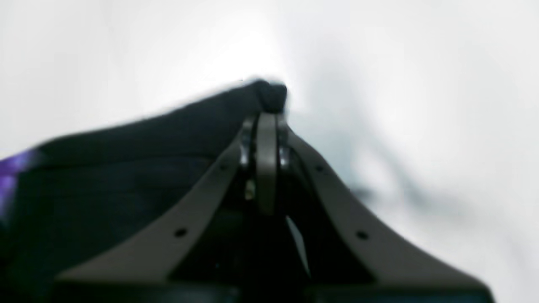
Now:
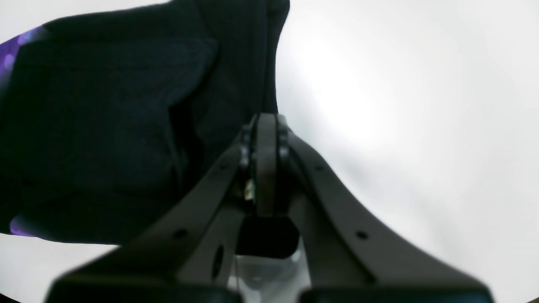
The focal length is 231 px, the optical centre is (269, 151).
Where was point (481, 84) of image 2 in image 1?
[439, 74]
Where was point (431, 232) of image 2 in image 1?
hidden
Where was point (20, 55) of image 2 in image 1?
moved
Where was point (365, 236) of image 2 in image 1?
on the gripper
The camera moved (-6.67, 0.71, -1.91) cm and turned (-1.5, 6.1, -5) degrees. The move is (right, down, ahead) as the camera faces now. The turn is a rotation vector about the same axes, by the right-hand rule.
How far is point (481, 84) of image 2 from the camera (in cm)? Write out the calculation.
Same point in image 1: (439, 74)
Lens distortion: small
With the camera's turn undone = (439, 74) rotated by (1.5, -6.1, 5) degrees = (411, 86)
Parallax in x = 411 - 481 = -70 px
Pixels from centre = 411 - 269 = 142 px
Depth = (focal length * move right - pixels from centre * move ahead) / parallax = (231 * (-6.67) - 142 * (-1.91)) / (-70) = (-1540.77 - (-271.22)) / (-70) = -1269.55 / (-70) = 18.1 cm
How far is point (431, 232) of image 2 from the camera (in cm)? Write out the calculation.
Same point in image 1: hidden, so can't triangulate
Depth by eye: about 18.4 cm
